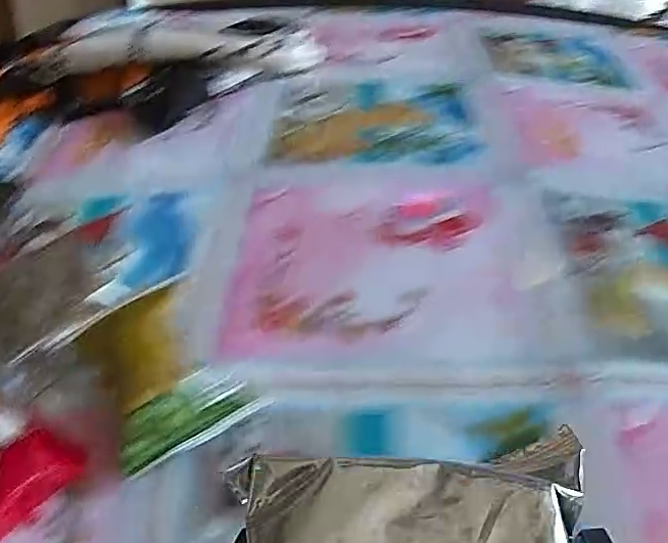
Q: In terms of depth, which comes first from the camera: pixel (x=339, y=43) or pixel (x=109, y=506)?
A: Pixel (x=109, y=506).
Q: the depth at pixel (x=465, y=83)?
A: 441 millimeters.
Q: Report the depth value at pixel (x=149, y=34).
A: 414 millimeters.
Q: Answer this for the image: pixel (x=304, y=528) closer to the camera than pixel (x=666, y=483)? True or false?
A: True.
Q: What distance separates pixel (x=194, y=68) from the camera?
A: 416 millimeters.
